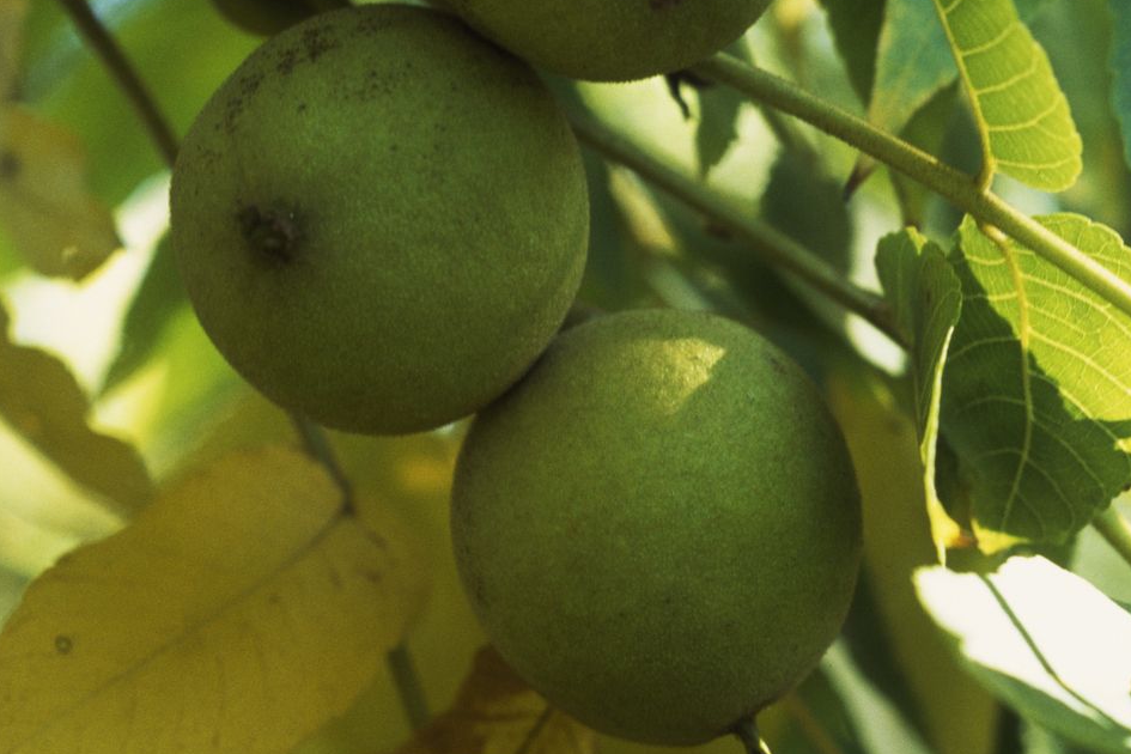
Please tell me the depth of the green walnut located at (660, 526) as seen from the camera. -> I'd say 13.3 in.
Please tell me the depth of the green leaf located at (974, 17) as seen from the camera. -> I'd say 13.4 in.
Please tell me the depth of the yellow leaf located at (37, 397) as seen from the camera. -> I'd say 17.0 in.
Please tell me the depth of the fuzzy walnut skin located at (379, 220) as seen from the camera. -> I'd say 12.9 in.
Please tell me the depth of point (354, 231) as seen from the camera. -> I'd say 12.9 in.
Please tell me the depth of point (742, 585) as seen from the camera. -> I'd say 13.4 in.
